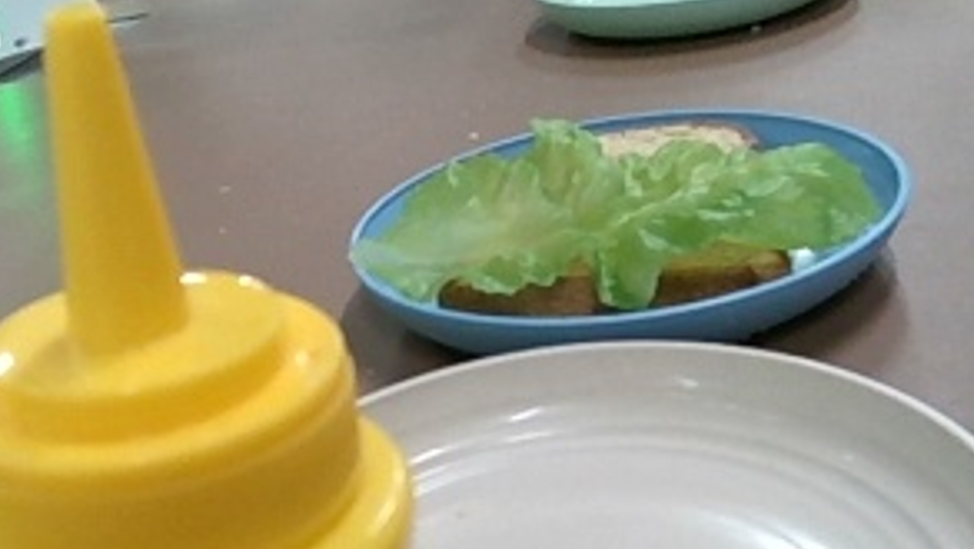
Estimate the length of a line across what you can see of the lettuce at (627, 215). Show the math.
Actual size: about 15.5 cm
Edges: (405, 208), (870, 224)
Apparent size = sqrt((870 - 405)^2 + (224 - 208)^2) = 465 px
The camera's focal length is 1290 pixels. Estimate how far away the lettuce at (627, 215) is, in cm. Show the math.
Depth = focal length * actual size / apparent size = 1290 * 15.5 / 465 = 43.0 cm
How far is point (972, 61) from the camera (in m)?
0.602
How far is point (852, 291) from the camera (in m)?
0.426
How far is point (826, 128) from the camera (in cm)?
49.8
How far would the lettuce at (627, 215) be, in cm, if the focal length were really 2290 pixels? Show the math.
Depth = focal length * actual size / apparent size = 2290 * 15.5 / 465 = 76.3 cm
